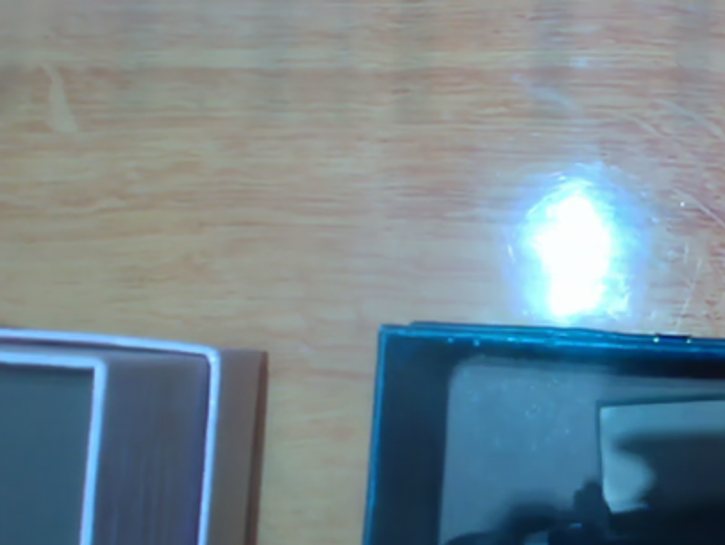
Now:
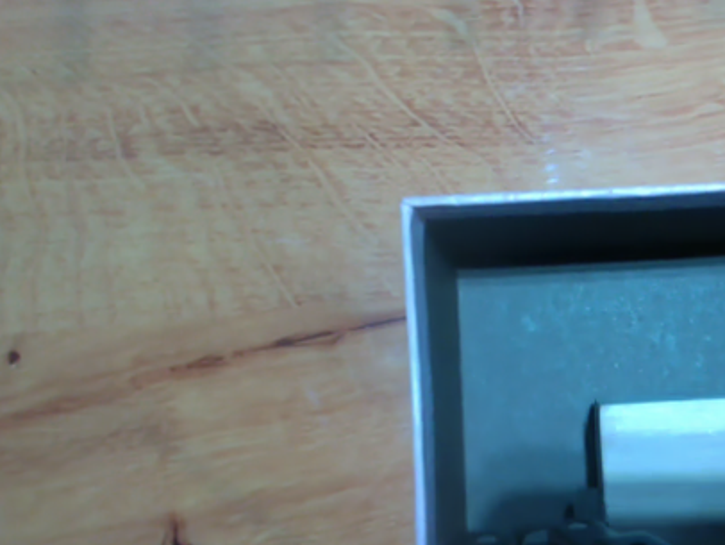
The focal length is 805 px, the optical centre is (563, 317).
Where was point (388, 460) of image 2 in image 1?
out of view
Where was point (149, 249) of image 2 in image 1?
out of view
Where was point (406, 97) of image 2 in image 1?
out of view
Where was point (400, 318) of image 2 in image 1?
out of view
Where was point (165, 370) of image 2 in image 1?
out of view
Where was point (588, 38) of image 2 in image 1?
[0, 115]
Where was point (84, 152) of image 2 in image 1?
out of view
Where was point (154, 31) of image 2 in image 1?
out of view
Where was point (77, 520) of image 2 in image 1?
out of view
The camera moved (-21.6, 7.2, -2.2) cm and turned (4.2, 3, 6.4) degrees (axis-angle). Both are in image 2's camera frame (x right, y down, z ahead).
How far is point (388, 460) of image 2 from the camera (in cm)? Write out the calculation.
Same point in image 1: out of view, so can't triangulate
Depth ≈ 27.1 cm
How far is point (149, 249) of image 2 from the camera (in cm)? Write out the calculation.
Same point in image 1: out of view, so can't triangulate
Depth ≈ 27.7 cm
